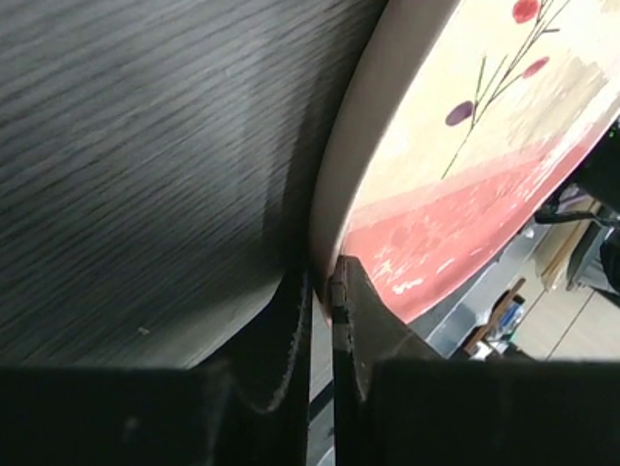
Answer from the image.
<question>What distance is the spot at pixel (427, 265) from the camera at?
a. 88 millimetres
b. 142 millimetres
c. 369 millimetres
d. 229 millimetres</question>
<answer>d. 229 millimetres</answer>
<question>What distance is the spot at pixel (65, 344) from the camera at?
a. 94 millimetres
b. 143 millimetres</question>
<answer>a. 94 millimetres</answer>
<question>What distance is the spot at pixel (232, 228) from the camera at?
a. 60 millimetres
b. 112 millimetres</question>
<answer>b. 112 millimetres</answer>
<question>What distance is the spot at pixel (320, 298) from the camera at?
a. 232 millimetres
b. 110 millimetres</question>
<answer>b. 110 millimetres</answer>
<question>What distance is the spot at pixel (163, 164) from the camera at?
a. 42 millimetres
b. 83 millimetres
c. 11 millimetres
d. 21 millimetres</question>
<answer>b. 83 millimetres</answer>
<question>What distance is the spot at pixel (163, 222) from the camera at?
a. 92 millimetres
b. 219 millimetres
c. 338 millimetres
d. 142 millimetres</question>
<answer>a. 92 millimetres</answer>
